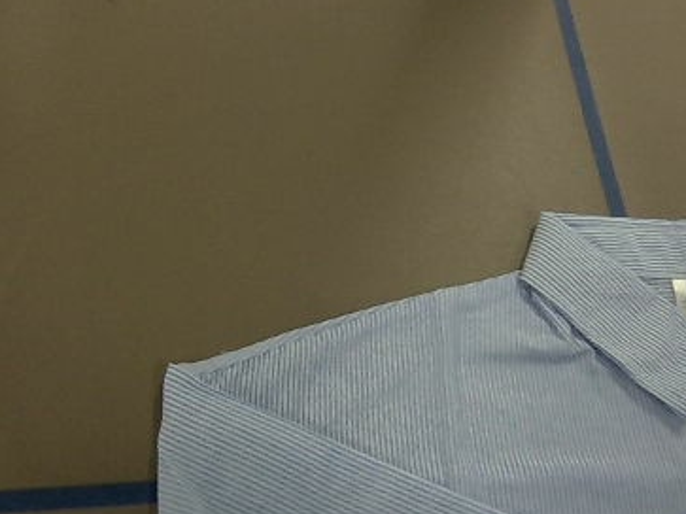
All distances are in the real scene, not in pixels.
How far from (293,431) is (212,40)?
9.29 inches

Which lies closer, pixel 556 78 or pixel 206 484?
pixel 206 484

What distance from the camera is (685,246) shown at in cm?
48.0

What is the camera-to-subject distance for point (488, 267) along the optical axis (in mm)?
463

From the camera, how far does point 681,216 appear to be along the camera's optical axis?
491mm

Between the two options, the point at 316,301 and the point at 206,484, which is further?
the point at 316,301

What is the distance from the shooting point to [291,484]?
39.6 centimetres

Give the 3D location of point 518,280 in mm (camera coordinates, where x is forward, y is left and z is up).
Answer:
(459, -92, -12)

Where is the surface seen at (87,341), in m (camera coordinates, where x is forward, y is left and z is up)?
(0.421, 0.122, -0.040)

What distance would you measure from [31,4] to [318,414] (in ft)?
0.955

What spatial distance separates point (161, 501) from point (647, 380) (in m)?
0.243

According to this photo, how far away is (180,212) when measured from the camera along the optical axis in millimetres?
458

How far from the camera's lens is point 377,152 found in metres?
0.488

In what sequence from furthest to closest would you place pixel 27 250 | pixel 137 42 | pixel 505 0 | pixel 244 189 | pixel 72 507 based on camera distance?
1. pixel 505 0
2. pixel 137 42
3. pixel 244 189
4. pixel 27 250
5. pixel 72 507

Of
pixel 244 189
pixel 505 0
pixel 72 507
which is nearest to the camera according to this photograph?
pixel 72 507

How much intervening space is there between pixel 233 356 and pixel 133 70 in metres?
0.179

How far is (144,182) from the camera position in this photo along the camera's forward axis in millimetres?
463

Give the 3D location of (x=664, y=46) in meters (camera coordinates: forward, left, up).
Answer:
(0.547, -0.201, 0.132)

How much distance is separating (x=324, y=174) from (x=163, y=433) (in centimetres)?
16.2

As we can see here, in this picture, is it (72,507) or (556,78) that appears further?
(556,78)

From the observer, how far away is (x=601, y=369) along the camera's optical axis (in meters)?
0.440

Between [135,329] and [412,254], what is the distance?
0.146 metres

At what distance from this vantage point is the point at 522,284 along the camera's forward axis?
1.505 feet
